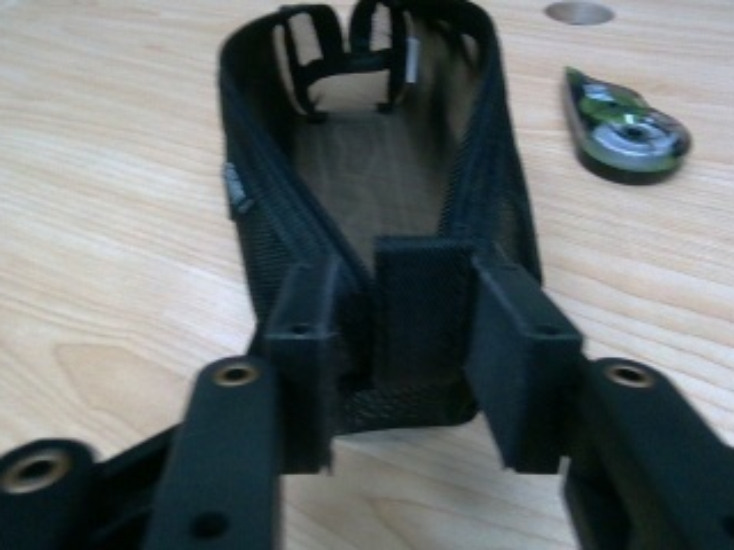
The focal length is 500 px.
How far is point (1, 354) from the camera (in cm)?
18.2
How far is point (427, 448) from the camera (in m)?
0.151
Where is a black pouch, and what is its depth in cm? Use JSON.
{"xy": [375, 179], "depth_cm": 24.0}
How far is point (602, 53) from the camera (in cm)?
32.6
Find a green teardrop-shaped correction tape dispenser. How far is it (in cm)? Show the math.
Position in the image: (631, 140)
Opposite edges: (567, 115), (681, 156)
Size in the image = √((681 − 567)² + (156 − 115)²) = 121 px
True size ≈ 5.9 cm
Distance = focal length × true size / size in the image = 500 × 5.9 / 121 = 24.4 cm
